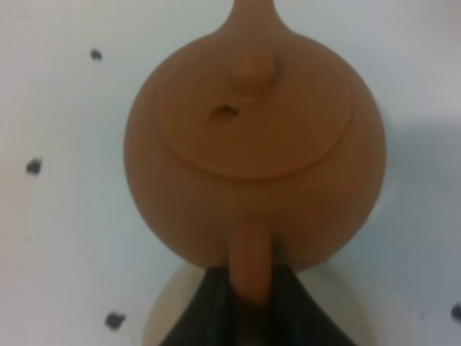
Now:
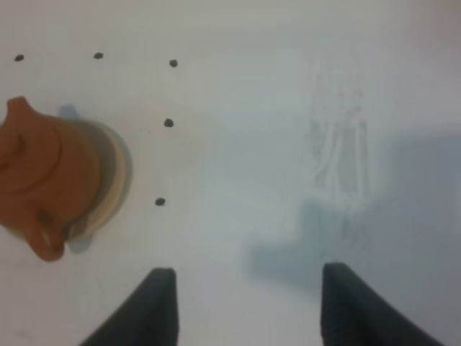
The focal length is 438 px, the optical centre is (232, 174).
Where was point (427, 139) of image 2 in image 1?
out of view
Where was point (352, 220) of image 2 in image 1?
out of view
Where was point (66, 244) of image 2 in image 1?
out of view
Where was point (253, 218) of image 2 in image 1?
out of view
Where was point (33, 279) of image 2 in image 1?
out of view
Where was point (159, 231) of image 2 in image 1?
out of view
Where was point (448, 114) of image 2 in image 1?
out of view
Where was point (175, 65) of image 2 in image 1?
out of view
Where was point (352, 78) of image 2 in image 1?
out of view
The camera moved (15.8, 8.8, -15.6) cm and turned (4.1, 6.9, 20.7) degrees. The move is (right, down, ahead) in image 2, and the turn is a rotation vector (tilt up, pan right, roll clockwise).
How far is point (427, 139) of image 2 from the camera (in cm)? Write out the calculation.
In image 1: out of view, so can't triangulate
Depth ≈ 35.2 cm
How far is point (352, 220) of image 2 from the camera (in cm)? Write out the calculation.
In image 1: out of view, so can't triangulate
Depth ≈ 33.2 cm
